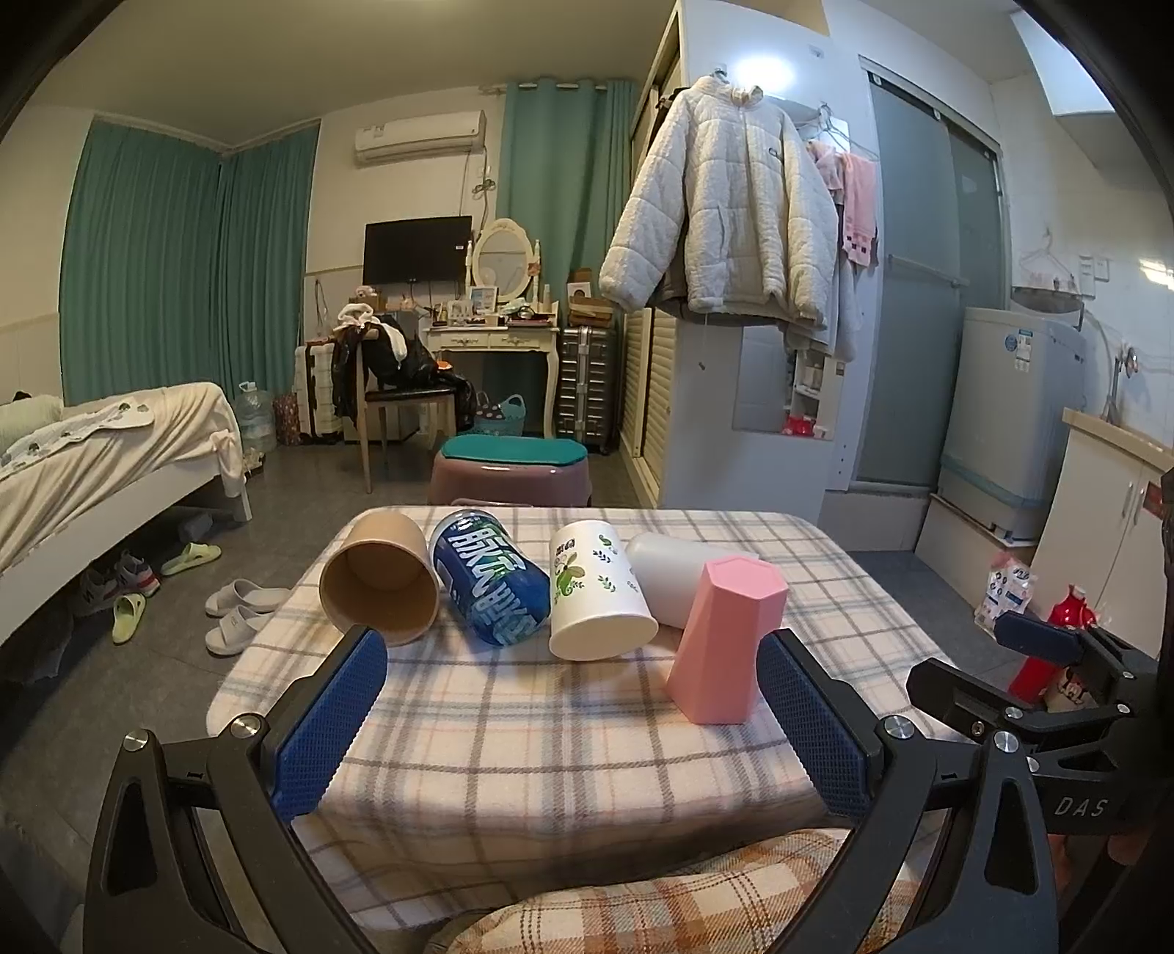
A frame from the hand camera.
(1) The brown paper cup at column 382, row 588 stays put; if you carried the pink faceted cup at column 726, row 638 there, would you move it right or left across the image? Return JSON.
Solution: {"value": "left"}
(2) To get to the brown paper cup at column 382, row 588 in this view, which way must the plain white cup at column 665, row 577 slide, left or right? Return JSON.
Solution: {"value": "left"}
(3) Looking from the teal cushion at column 513, row 450 in the image, is the white leaf-print cup at column 597, row 596 up or down? Return JSON.
Solution: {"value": "down"}
(4) Thinking about the white leaf-print cup at column 597, row 596, would the teal cushion at column 513, row 450 need to go farther away from the camera or closer to the camera to end up in the same spot? Return JSON.
Solution: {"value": "closer"}
(5) left or right: which way does the blue printed cup at column 491, row 588 go to reach the pink faceted cup at column 726, row 638? Return JSON.
Solution: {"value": "right"}
